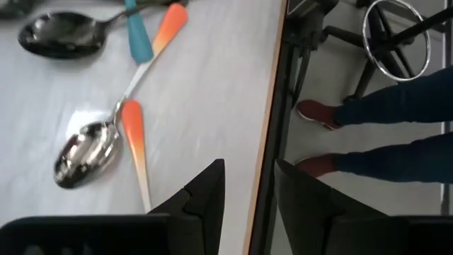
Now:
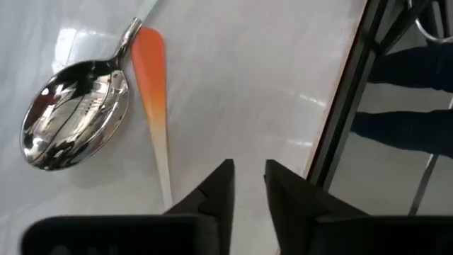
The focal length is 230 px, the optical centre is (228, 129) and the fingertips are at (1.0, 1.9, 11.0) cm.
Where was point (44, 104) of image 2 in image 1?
[72, 144]
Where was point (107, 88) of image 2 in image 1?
[106, 136]
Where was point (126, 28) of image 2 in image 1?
[117, 101]
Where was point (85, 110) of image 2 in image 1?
[94, 148]
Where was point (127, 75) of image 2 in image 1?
[118, 129]
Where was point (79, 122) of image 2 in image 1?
[90, 154]
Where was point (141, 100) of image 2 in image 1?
[128, 143]
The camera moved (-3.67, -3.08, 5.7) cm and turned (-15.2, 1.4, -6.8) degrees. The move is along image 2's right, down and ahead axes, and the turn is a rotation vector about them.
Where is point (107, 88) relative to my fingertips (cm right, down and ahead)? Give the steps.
Same point in image 1: (106, 136)
Lens distortion: small
Corrected for the turn = (106, 136) rotated by (15.2, -1.4, 6.8) degrees = (98, 58)
Disparity in y = 58 - 88 = -30 px
Pixels from centre = 58 - 129 = -71 px
Depth = (focal length * move down - pixels from centre * move ahead) / disparity = (230 * (-3.08) - (-71) * 5.7) / (-30) = (-708.4 - (-404.7)) / (-30) = -303.7 / (-30) = 10.1 cm
Right of the camera = (x - centre x) * depth / focal length = (107 - 228) * 10.1 / 230 = -5.3 cm
Down from the camera = (y - centre y) * depth / focal length = (88 - 129) * 10.1 / 230 = -1.8 cm
Offset = (right, down, depth) - fingertips = (-5.3, -1.8, 10.1) - (1.0, 1.9, 11.0) = (-6.3, -3.7, -0.9) cm
Between the fingers? no
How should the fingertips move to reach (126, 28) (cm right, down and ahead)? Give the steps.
Same point in image 1: (117, 101)
Lens distortion: small
Corrected for the turn = (117, 101) rotated by (15.2, -1.4, 6.8) degrees = (109, 20)
Disparity in x = 109 - 126 = -17 px
Pixels from centre = 109 - 228 = -119 px
Depth = (focal length * move right - pixels from centre * move ahead) / disparity = (230 * (-3.67) - (-119) * 5.7) / (-17) = (-844.1 - (-678.3)) / (-17) = -165.8 / (-17) = 9.8 cm
Right of the camera = (x - centre x) * depth / focal length = (126 - 228) * 9.8 / 230 = -4.3 cm
Down from the camera = (y - centre y) * depth / focal length = (28 - 129) * 9.8 / 230 = -4.3 cm
Offset = (right, down, depth) - fingertips = (-4.3, -4.3, 9.8) - (1.0, 1.9, 11.0) = (-5.3, -6.2, -1.2) cm
Between the fingers? no
